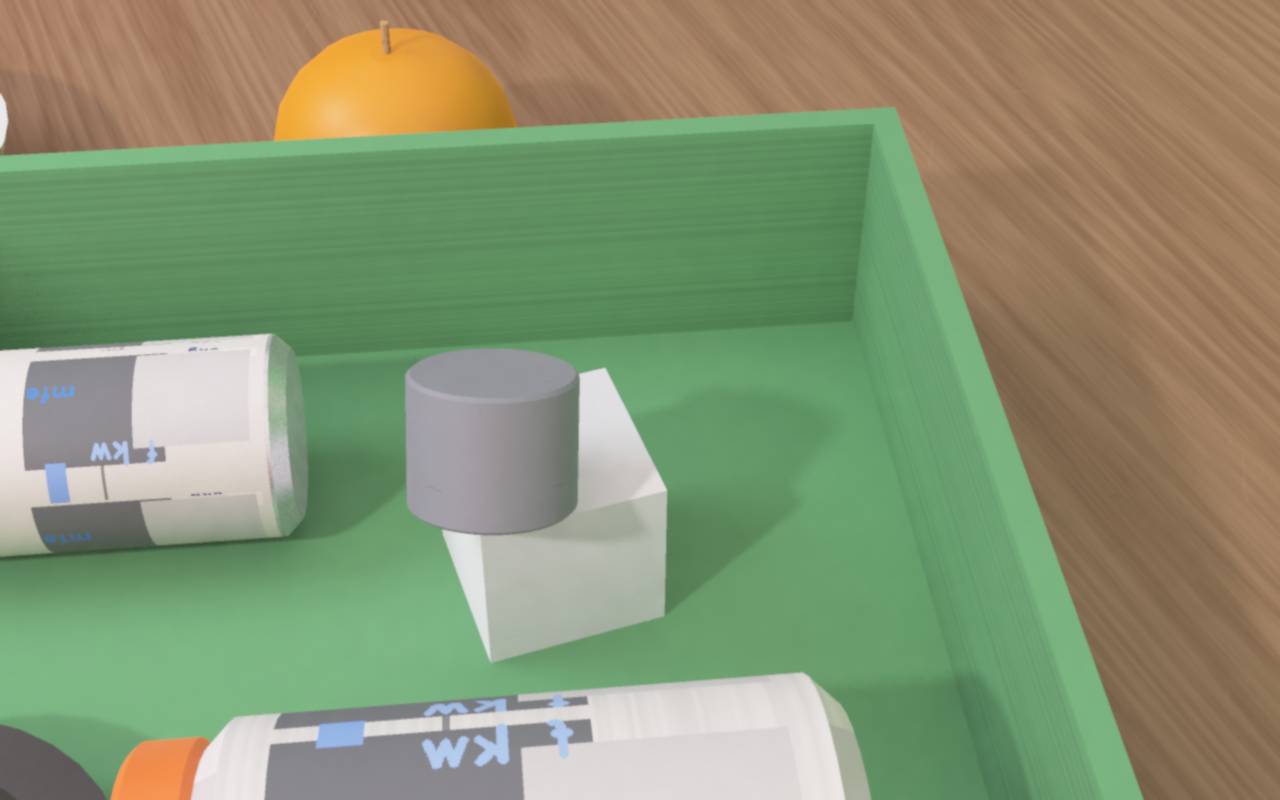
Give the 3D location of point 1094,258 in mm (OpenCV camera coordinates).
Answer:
(145, -45, 581)

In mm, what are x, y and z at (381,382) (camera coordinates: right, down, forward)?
(-75, -5, 533)

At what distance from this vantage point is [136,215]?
0.500 meters

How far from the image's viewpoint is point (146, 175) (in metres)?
0.492

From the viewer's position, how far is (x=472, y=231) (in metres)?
0.516

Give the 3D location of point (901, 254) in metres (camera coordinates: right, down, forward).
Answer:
(0.069, -0.038, 0.481)

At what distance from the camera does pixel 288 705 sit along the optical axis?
0.447 metres

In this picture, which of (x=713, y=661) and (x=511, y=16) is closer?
(x=713, y=661)

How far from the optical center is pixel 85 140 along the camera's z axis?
0.626m

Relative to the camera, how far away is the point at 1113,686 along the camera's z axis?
0.456 meters

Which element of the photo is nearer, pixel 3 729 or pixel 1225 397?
pixel 3 729

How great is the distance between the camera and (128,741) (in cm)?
43.9

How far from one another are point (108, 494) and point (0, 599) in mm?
48

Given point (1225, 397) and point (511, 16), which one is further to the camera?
point (511, 16)

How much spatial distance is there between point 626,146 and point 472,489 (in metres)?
0.139

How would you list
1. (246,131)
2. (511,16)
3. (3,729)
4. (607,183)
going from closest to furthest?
(3,729), (607,183), (246,131), (511,16)

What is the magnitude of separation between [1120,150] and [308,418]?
29.3cm

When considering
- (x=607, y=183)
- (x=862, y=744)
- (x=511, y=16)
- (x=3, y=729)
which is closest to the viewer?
(x=3, y=729)

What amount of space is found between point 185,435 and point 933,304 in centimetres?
18.7

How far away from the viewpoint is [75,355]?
1.519 ft

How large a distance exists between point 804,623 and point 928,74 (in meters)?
0.266

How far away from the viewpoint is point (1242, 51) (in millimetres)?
670

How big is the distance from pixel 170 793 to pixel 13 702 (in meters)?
0.132
